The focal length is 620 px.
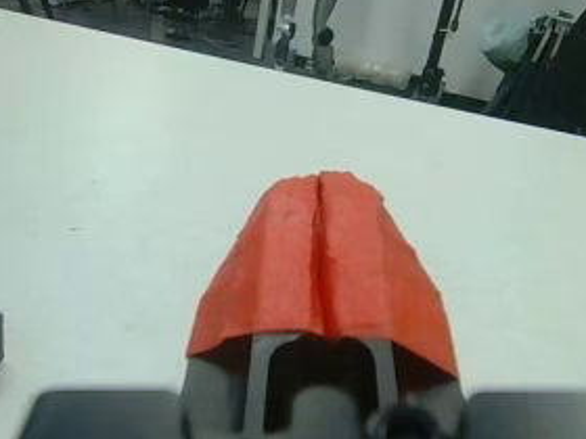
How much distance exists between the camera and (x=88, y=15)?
3093mm

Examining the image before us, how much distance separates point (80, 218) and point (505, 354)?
0.220 metres

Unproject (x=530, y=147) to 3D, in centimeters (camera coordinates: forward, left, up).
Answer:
(57.4, -22.0, 6.7)

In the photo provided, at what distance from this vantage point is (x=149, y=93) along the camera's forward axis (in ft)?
1.710

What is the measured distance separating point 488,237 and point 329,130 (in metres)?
0.179

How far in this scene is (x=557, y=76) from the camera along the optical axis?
1738 mm

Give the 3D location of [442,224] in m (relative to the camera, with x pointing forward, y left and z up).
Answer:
(0.391, -0.095, -0.003)

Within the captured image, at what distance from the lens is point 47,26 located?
648mm

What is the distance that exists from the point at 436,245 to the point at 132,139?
0.707 ft

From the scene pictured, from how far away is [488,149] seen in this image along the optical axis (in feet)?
1.789

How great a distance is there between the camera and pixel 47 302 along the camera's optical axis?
0.856 feet

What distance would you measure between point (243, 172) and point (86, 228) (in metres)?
0.124

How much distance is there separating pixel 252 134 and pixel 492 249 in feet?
0.665

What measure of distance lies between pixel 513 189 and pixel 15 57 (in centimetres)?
42.4

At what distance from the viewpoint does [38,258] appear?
0.288 m

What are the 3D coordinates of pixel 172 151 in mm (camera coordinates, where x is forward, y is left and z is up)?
(422, 80, 45)

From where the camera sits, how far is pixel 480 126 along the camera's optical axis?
60.4 centimetres

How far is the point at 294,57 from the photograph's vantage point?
9.590 feet
